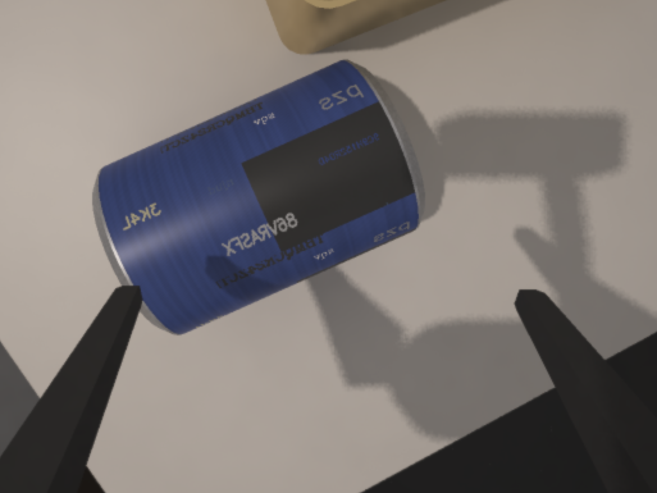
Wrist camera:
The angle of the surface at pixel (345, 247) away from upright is 43 deg.
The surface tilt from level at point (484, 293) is 0 deg.
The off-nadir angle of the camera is 14 deg.
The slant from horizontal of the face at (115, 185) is 48 deg.
